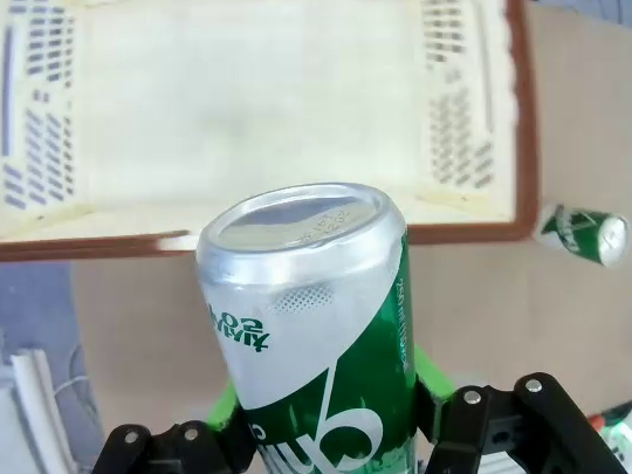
Query: What is the distance between the camera and the spot at pixel 181,50?
Result: approximately 40.0 centimeters
Query: What's the z-distance of the spot at pixel 214,162 from the camera?
Result: approximately 42.2 centimeters
Query: Between the spot at pixel 460,66 and the spot at pixel 237,177, which is nearer the lens?
Result: the spot at pixel 460,66
Query: In this picture, how far from the camera is the spot at pixel 373,121?
Result: approximately 43.4 centimeters
Query: In this picture, how far from the camera is the spot at pixel 114,418?
Result: approximately 45.2 centimeters
Query: Could you estimate how far the spot at pixel 196,57 is from the camera?
Result: approximately 40.3 centimeters
Query: Report the point-to-point distance between the spot at pixel 373,121 and the spot at pixel 181,50.
Result: approximately 21.6 centimeters
